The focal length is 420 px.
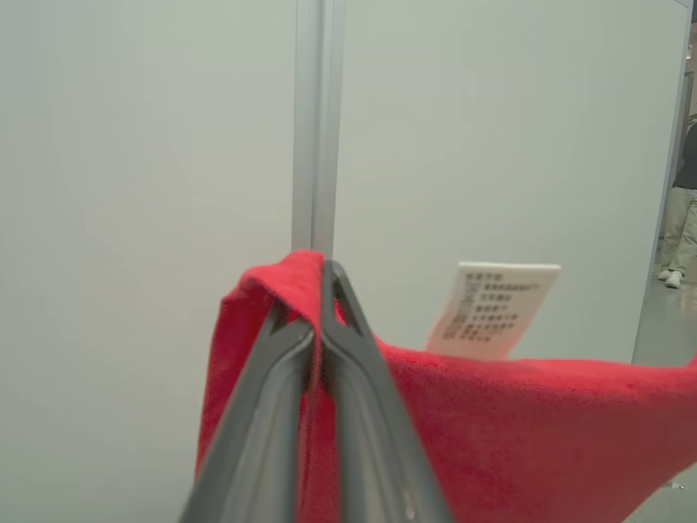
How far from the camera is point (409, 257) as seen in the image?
0.656m

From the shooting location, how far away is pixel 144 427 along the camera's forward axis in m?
0.460

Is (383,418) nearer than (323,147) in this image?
Yes

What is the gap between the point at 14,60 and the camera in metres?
0.319

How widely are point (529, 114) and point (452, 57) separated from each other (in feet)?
0.678

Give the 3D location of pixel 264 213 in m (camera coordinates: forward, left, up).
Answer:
(0.498, 0.104, 0.060)

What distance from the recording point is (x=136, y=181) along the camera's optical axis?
40.5cm

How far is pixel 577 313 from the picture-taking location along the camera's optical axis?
0.946 metres

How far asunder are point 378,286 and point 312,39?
1.155 ft

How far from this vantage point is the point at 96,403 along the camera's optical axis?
0.424m

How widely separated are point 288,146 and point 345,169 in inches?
3.63

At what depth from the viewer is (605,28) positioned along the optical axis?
80.4cm

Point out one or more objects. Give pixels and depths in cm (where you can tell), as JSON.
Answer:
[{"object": "red knit garment", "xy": [559, 434]}, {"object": "pale panel wall", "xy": [11, 215], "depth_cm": 34.5}]

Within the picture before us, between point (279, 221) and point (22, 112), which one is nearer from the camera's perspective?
point (22, 112)

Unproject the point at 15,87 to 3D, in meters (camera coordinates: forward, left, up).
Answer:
(0.324, 0.297, 0.157)

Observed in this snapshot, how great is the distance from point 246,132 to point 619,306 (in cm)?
100.6

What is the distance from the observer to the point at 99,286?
1.324 ft

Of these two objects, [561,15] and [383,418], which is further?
[561,15]
